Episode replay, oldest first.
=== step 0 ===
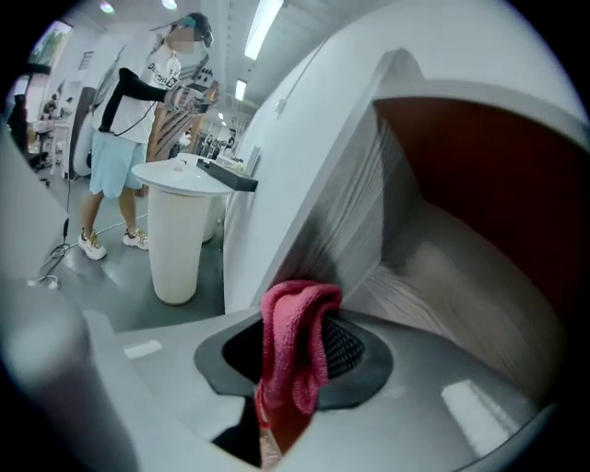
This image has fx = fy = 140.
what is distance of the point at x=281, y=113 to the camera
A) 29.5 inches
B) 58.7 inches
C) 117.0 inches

A) 29.5 inches

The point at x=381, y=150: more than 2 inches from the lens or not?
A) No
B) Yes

B) Yes

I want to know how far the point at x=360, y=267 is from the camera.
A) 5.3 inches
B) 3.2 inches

A) 5.3 inches

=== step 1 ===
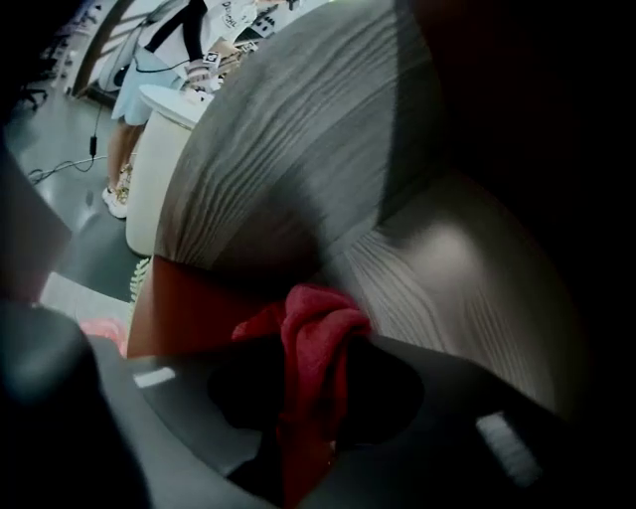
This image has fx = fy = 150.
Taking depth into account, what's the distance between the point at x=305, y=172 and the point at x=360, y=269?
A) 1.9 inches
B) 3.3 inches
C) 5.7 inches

B) 3.3 inches

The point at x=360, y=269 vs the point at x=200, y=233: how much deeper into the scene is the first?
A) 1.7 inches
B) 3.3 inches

A) 1.7 inches

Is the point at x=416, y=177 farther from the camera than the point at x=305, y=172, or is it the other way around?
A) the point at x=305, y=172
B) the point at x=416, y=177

B) the point at x=416, y=177

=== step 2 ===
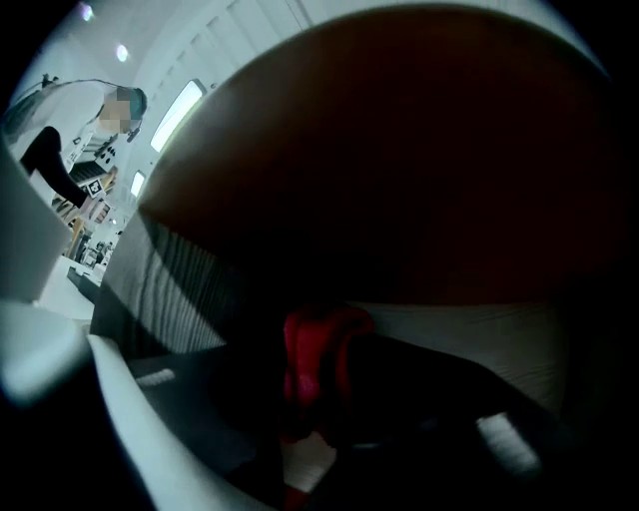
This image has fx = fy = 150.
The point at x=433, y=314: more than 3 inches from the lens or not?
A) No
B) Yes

B) Yes

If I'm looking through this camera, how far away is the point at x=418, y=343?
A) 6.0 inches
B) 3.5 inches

B) 3.5 inches

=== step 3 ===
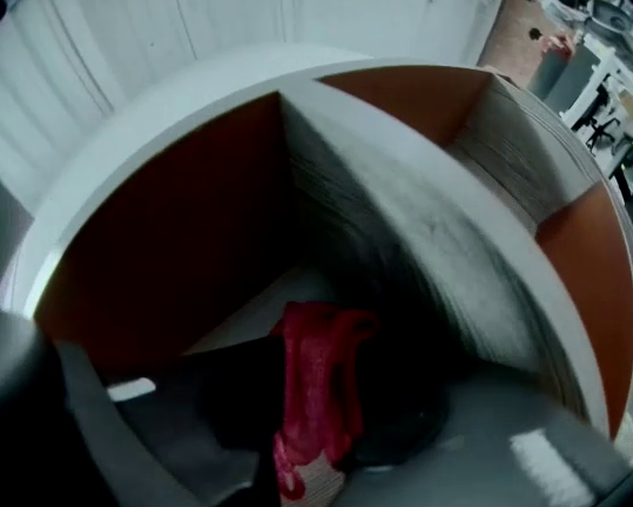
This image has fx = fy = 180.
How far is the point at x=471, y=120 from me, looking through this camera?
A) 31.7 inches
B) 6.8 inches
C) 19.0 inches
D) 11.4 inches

B) 6.8 inches

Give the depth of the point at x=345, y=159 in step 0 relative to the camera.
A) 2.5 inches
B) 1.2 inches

A) 2.5 inches

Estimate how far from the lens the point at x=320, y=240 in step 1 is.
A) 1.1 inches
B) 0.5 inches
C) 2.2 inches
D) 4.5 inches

D) 4.5 inches

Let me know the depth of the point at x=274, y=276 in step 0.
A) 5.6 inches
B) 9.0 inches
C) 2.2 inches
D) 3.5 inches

D) 3.5 inches

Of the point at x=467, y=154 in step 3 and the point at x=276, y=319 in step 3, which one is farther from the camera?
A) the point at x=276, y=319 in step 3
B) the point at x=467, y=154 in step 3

B) the point at x=467, y=154 in step 3

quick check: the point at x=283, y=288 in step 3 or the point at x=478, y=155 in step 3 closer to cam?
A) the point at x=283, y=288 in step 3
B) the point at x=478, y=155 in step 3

A) the point at x=283, y=288 in step 3

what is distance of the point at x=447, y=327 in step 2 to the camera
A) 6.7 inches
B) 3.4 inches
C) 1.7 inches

B) 3.4 inches

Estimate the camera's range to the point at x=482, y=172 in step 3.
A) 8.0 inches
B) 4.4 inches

A) 8.0 inches

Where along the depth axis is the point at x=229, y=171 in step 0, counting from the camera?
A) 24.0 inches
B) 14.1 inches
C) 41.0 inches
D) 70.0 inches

A) 24.0 inches

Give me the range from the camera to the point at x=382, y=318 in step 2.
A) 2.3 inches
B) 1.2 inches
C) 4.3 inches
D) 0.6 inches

C) 4.3 inches

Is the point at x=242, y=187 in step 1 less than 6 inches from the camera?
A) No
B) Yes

B) Yes

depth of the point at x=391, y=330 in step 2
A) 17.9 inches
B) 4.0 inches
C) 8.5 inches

B) 4.0 inches

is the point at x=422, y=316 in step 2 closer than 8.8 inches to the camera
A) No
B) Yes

B) Yes

